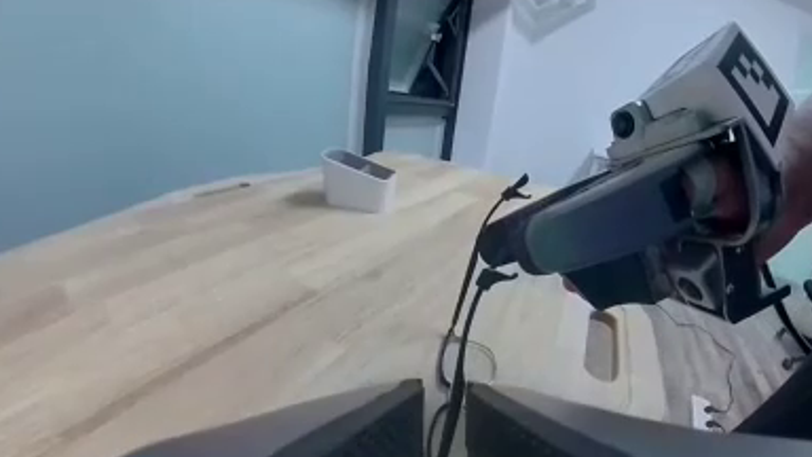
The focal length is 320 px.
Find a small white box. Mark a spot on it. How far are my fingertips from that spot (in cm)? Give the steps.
Where the fingertips would meet: at (464, 376), depth ≈ 11.0 cm
Small white box: at (360, 183), depth ≈ 54.3 cm
Forward = object depth − fingertip depth = 54.3 − 11.0 = 43.3 cm
Right of the fingertips ≈ -15.2 cm
Down from the fingertips ≈ -13.5 cm
Distance = √(forward² + right² + down²) = √(43.3² + (-15.2)² + (-13.5)²) = 47.8 cm
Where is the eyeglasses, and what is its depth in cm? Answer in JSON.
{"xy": [447, 394], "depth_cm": 22.7}
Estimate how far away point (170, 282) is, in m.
0.286
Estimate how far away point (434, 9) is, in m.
2.038
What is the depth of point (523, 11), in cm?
256.1
